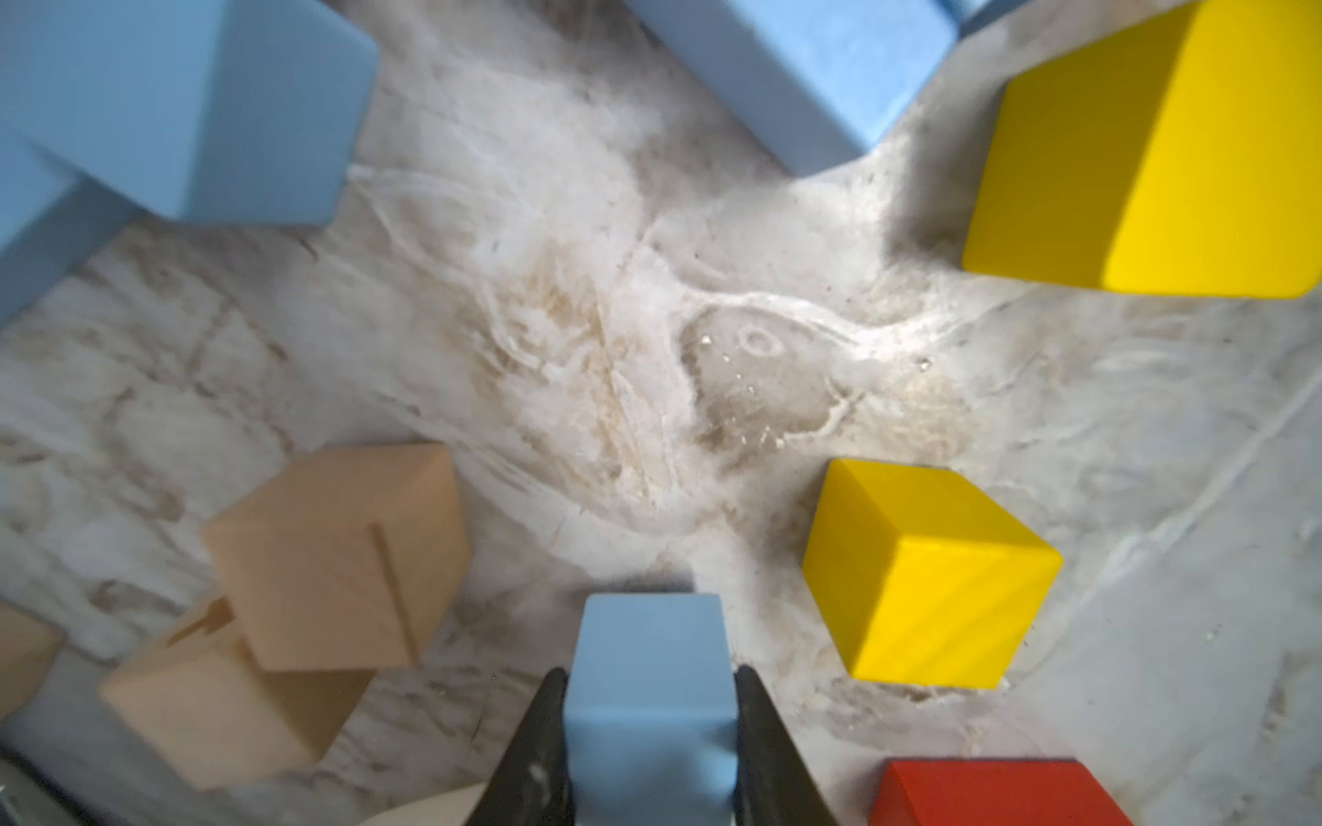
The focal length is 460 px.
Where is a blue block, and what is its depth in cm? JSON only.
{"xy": [649, 698], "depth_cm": 7.8}
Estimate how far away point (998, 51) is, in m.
0.077
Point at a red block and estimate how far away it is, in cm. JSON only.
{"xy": [934, 793], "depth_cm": 12.9}
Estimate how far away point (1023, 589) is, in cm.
7.9
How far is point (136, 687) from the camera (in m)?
0.083
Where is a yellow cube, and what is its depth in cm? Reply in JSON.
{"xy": [929, 575], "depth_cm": 7.7}
